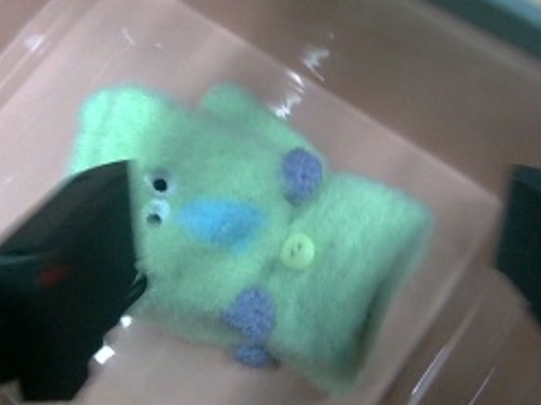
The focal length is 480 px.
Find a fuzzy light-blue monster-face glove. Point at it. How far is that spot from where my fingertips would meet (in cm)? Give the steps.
Where the fingertips would meet: pixel (316, 202), depth ≈ 11.2 cm
Fuzzy light-blue monster-face glove: pixel (281, 244), depth ≈ 13.8 cm
Ahead = object depth − fingertip depth = 13.8 − 11.2 = 2.6 cm
Right of the fingertips ≈ -0.8 cm
Down from the fingertips ≈ 1.4 cm
Straight-line distance = √(ahead² + right² + down²) = √(2.6² + (-0.8)² + 1.4²) = 3.1 cm
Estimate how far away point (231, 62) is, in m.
0.21
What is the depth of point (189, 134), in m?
0.14
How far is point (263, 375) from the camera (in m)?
0.17
